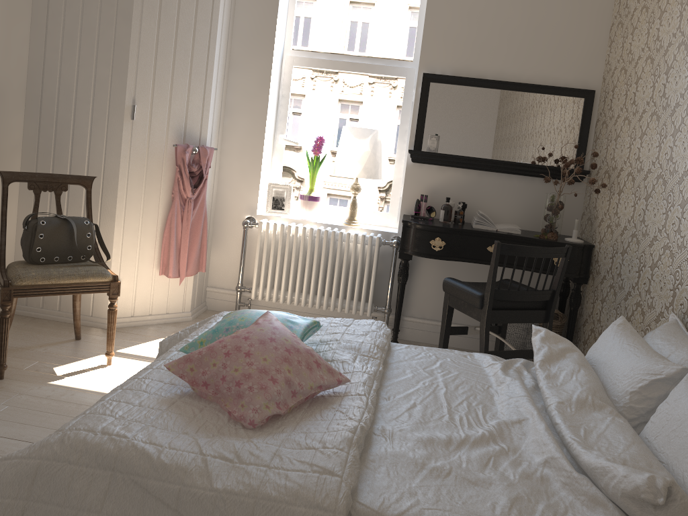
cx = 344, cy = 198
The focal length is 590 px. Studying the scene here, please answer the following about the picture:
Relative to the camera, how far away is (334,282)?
3.78 m

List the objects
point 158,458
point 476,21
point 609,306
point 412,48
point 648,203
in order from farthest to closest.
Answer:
point 412,48 → point 476,21 → point 609,306 → point 648,203 → point 158,458

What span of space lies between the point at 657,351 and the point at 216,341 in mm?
1433

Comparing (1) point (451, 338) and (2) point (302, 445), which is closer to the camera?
(2) point (302, 445)

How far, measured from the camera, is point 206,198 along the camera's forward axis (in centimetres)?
382

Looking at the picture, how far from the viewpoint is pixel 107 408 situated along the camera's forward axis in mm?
1450

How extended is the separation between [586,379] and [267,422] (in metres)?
1.03

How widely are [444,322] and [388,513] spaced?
1979mm

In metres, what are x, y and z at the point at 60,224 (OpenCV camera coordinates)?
(-1.37, 0.13, 2.86)

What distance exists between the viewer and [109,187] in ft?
11.2

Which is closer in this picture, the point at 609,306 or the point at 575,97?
the point at 609,306

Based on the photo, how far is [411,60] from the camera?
4.06 m

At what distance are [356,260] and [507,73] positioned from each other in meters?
1.52

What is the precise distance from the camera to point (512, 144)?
3733mm

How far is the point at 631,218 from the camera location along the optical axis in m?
2.87

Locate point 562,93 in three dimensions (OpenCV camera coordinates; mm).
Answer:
(1349, -651, 3669)

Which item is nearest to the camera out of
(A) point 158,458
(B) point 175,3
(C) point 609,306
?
(A) point 158,458

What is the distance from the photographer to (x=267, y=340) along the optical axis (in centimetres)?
162

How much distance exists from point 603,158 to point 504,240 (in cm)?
74

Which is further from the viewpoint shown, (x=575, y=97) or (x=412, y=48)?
(x=412, y=48)

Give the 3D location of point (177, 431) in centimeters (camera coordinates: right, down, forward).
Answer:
(-39, 55, 139)

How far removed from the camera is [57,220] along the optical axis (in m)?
2.87

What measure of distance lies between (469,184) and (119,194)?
6.98ft
